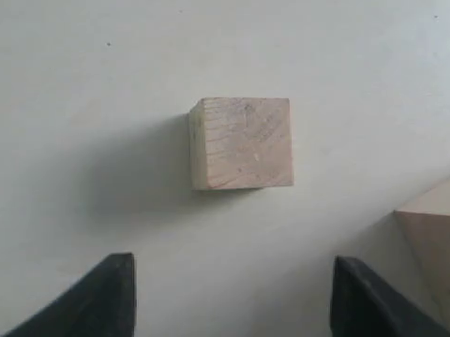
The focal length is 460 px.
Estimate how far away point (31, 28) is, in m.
0.209
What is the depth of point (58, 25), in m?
0.212
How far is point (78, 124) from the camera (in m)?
0.212
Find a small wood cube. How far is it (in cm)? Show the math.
Pixel: (241, 150)
Edges: (239, 97), (242, 187)
Span in pixels = √((242 - 239)² + (187 - 97)²) = 90 px
Actual span ≈ 3.7 cm
Distance from the camera = focal length × actual span / span in pixels = 460 × 3.7 / 90 = 18.9 cm
